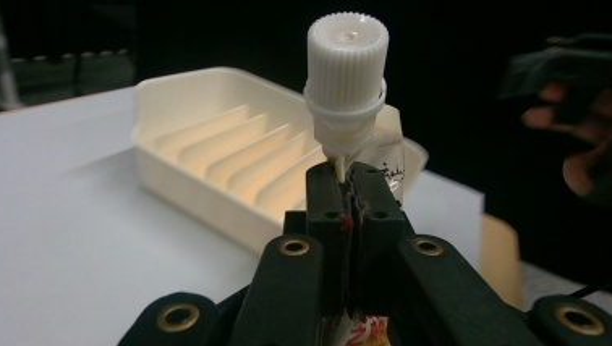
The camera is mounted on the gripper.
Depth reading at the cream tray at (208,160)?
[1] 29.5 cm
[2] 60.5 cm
1
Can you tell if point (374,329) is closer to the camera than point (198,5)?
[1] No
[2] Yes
2
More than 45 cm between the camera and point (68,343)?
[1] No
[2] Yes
1
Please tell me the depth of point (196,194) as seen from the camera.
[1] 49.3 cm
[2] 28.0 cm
2
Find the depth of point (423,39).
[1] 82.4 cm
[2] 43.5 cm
1
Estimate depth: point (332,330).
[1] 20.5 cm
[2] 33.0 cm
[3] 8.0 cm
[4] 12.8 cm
3
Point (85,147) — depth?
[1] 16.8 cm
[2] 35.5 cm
2
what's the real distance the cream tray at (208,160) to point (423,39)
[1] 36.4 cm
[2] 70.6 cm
2
